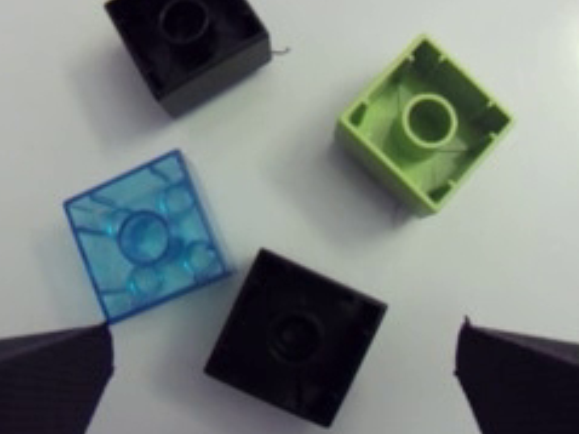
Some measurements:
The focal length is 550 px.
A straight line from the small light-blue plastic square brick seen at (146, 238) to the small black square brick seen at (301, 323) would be 4.0 centimeters long.
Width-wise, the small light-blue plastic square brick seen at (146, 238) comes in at 3.1 centimeters.
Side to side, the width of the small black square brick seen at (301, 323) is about 3.1 centimeters.
